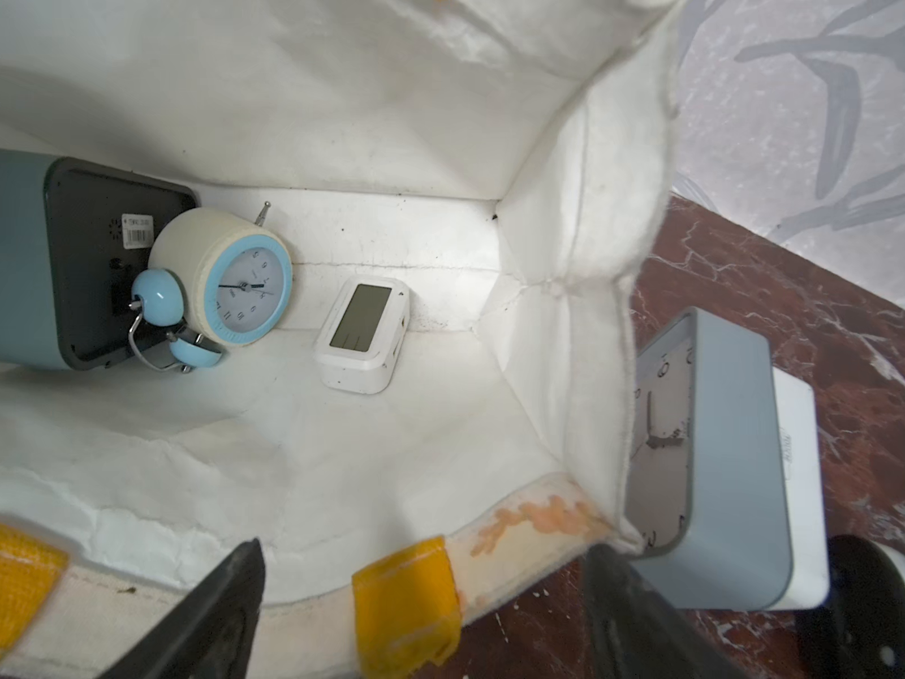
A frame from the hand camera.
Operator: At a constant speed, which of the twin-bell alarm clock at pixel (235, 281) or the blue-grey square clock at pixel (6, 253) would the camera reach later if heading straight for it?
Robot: The twin-bell alarm clock.
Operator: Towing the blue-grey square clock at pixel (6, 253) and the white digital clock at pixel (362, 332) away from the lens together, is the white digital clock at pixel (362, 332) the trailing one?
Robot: No.
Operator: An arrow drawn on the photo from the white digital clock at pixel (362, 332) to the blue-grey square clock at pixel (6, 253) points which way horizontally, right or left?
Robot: Left.
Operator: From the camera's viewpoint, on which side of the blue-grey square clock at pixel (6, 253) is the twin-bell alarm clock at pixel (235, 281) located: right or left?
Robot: Right.
